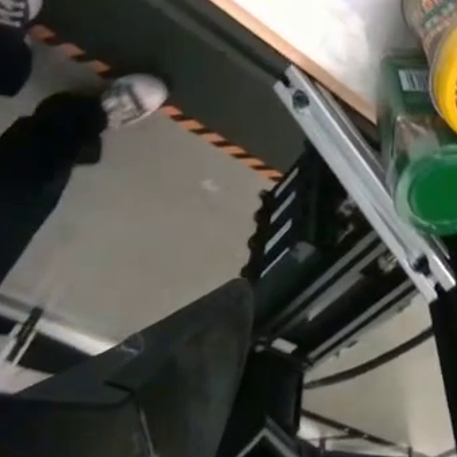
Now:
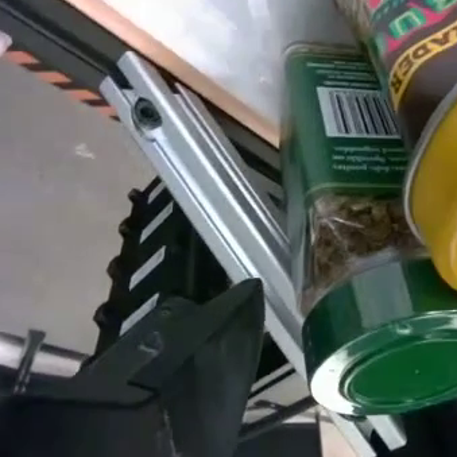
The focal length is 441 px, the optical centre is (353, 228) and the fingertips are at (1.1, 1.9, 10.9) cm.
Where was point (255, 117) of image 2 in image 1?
[361, 103]
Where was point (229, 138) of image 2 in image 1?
[346, 115]
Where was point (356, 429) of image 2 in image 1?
[425, 280]
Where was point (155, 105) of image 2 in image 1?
[306, 93]
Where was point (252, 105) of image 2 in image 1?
[359, 93]
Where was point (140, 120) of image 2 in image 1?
[296, 103]
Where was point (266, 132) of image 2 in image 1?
[367, 113]
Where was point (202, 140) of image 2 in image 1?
[332, 112]
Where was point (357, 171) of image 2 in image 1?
[417, 104]
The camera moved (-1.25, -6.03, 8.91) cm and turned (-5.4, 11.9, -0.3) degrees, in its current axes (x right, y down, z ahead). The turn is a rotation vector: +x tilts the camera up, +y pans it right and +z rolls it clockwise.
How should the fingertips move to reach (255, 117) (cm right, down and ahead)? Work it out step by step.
Same point in image 1: (361, 103)
Lens distortion: small
With the camera's turn undone = (361, 103) rotated by (5.4, -11.9, 0.3) degrees = (268, 54)
Shift in y = 54 − 117 = -63 px
Pixels from centre = 54 − 228 = -174 px
Depth = (focal length × move down − pixels from centre × move ahead) ÷ shift = (441 × (-6.03) − (-174) × 8.91) ÷ (-63) = (-2659.23 − (-1550.34)) ÷ (-63) = -1108.89 ÷ (-63) = 17.6 cm
Right of the camera = (x − centre x) × depth ÷ focal length = (255 − 353) × 17.6 ÷ 441 = -3.9 cm
Down from the camera = (y − centre y) × depth ÷ focal length = (117 − 228) × 17.6 ÷ 441 = -4.4 cm
Offset = (right, down, depth) − fingertips = (-3.9, -4.4, 17.6) − (1.1, 1.9, 10.9) = (-5.0, -6.3, 6.7) cm
Between the fingers? no
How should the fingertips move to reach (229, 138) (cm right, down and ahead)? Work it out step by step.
Same point in image 1: (346, 115)
Lens distortion: small
With the camera's turn undone = (346, 115) rotated by (5.4, -11.9, 0.3) degrees = (252, 65)
Shift in y = 65 − 138 = -73 px
Pixels from centre = 65 − 228 = -163 px
Depth = (focal length × move down − pixels from centre × move ahead) ÷ shift = (441 × (-6.03) − (-163) × 8.91) ÷ (-73) = (-2659.23 − (-1452.33)) ÷ (-73) = -1206.9 ÷ (-73) = 16.5 cm
Right of the camera = (x − centre x) × depth ÷ focal length = (229 − 353) × 16.5 ÷ 441 = -4.6 cm
Down from the camera = (y − centre y) × depth ÷ focal length = (138 − 228) × 16.5 ÷ 441 = -3.4 cm
Offset = (right, down, depth) − fingertips = (-4.6, -3.4, 16.5) − (1.1, 1.9, 10.9) = (-5.7, -5.3, 5.6) cm
Between the fingers? no
